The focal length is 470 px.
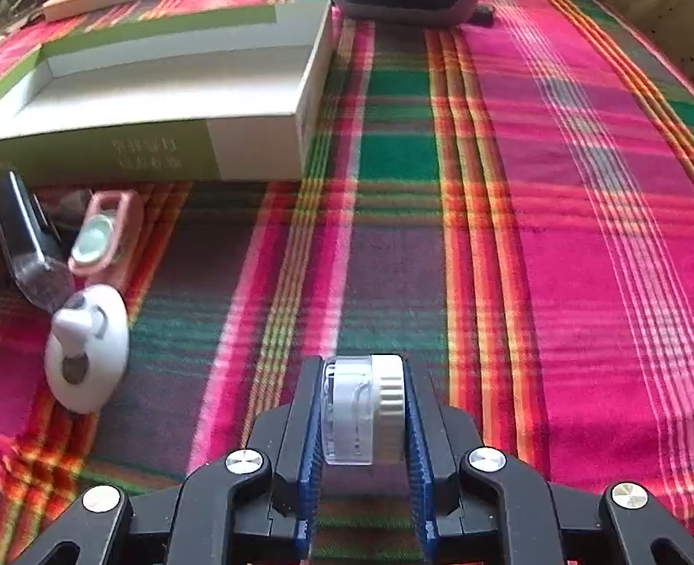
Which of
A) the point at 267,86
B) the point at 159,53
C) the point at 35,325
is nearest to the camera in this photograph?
the point at 35,325

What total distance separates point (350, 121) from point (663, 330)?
6.94 inches

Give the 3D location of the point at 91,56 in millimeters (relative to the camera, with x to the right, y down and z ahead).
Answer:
(-199, -170, 292)

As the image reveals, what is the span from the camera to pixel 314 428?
0.294ft

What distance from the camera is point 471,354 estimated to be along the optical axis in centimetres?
14.6

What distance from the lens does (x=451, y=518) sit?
70 mm

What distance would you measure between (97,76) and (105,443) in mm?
283

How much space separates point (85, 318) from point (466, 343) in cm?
12.2

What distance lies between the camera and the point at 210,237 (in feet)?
0.602

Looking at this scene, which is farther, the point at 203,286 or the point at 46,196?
the point at 46,196

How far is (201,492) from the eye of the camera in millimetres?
71

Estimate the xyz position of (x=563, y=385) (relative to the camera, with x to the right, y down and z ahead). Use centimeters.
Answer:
(6.8, 3.3, 13.6)

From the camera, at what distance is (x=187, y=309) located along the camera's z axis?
16.2 cm

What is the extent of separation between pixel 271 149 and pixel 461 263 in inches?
3.54

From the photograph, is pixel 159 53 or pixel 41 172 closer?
pixel 41 172

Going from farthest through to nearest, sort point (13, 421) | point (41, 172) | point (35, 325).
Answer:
point (41, 172) > point (35, 325) > point (13, 421)

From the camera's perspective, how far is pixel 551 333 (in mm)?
148

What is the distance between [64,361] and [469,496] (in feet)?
0.407

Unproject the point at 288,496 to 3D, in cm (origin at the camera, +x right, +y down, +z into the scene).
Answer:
(-1.0, 3.6, 7.3)

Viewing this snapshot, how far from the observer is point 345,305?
0.161 metres

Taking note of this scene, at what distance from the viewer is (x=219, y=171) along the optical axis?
199 mm

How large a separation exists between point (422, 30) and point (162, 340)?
11.09 inches
